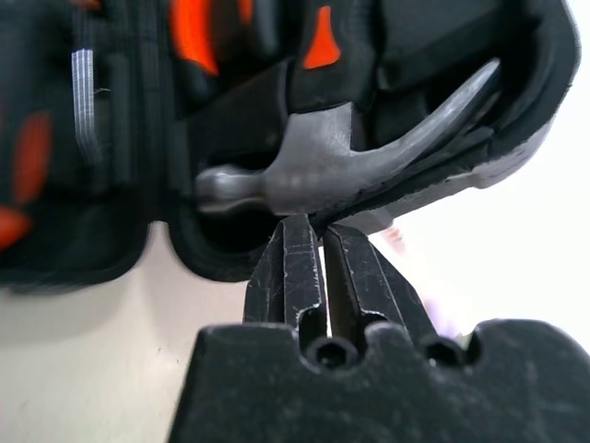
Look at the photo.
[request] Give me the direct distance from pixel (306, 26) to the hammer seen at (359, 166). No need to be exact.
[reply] 6 centimeters
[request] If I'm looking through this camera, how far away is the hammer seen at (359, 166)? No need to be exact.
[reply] 11 centimeters
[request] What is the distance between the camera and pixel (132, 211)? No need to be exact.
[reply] 14 centimeters
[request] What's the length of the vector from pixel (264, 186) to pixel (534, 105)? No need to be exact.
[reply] 9 centimeters
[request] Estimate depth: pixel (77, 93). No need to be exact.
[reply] 13 centimeters
